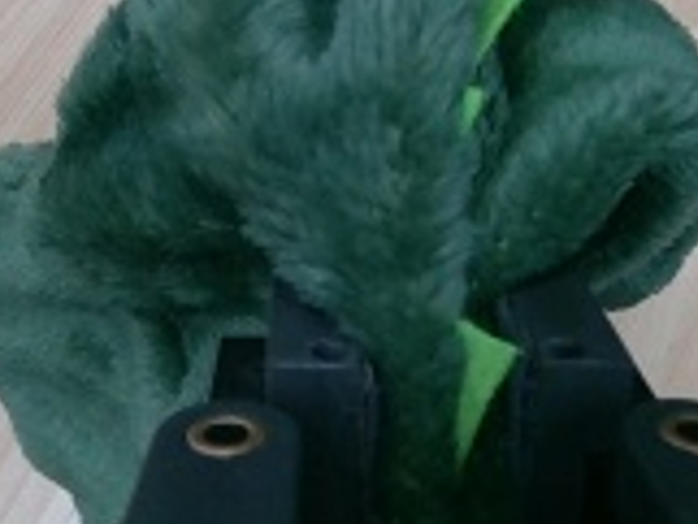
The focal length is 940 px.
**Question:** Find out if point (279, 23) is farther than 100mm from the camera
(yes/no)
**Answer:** no

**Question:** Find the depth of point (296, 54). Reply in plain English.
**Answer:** It's about 80mm away.

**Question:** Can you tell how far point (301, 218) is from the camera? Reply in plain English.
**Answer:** Somewhere near 87mm.

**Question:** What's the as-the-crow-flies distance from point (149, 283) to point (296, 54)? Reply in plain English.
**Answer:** ~47mm

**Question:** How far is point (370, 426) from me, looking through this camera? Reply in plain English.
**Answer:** The depth is 86mm.

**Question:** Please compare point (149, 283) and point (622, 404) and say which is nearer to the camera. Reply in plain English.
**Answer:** That would be point (622, 404).

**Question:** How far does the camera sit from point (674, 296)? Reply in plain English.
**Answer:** Its depth is about 304mm.

